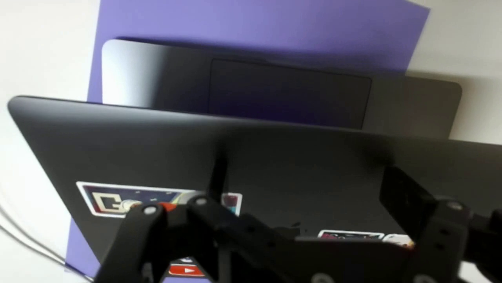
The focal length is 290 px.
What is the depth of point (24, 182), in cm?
25.5
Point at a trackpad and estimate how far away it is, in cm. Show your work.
Position in the image: (288, 92)
Edges: (209, 86), (366, 104)
Size in pixels = sqrt((366 - 209)**2 + (104 - 86)**2) = 158 px
True size ~ 13.7 cm
Distance from the camera = focal length * true size / size in pixels = 290 * 13.7 / 158 = 25.1 cm
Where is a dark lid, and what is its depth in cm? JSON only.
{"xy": [298, 157], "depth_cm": 15.2}
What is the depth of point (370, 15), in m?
0.241
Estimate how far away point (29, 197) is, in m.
0.259
